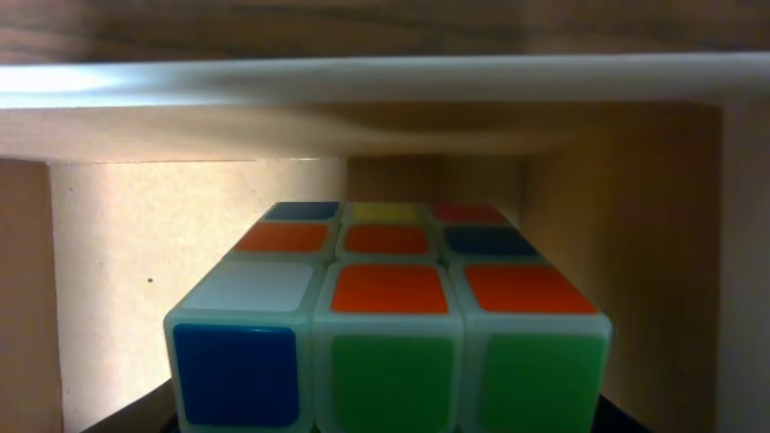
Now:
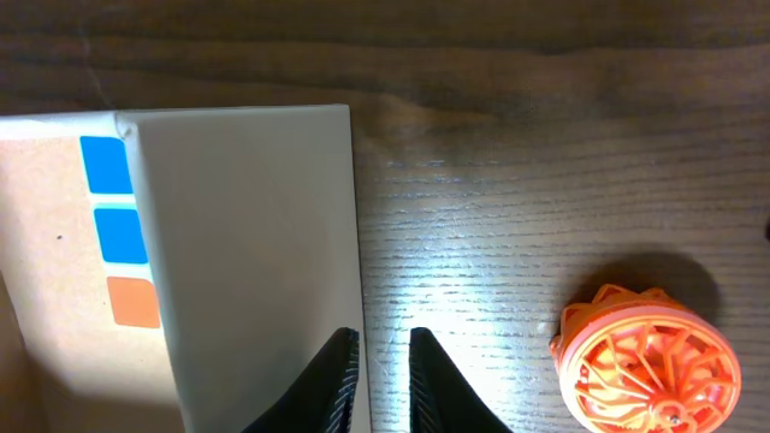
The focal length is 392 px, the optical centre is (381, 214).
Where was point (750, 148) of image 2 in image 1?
out of view
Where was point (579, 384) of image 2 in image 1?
out of view
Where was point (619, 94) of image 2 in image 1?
out of view
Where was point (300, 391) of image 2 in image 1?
on the gripper
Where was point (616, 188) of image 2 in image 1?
out of view
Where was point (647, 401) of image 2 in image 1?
out of view
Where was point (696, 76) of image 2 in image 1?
out of view
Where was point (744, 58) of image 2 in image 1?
out of view
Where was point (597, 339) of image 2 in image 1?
out of view
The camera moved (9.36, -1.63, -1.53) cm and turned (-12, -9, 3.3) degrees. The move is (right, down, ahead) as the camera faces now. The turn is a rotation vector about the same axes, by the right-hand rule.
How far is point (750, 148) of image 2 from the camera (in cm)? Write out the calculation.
Same point in image 1: out of view, so can't triangulate
Depth by eye ≈ 12.2 cm
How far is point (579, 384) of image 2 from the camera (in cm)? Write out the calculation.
Same point in image 1: out of view, so can't triangulate
Depth by eye ≈ 12.9 cm
